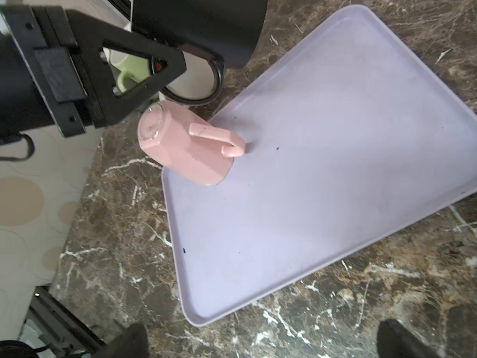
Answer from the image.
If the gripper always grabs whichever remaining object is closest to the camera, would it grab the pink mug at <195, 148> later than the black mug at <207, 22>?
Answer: yes
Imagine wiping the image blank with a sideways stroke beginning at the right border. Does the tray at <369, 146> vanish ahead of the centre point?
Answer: yes
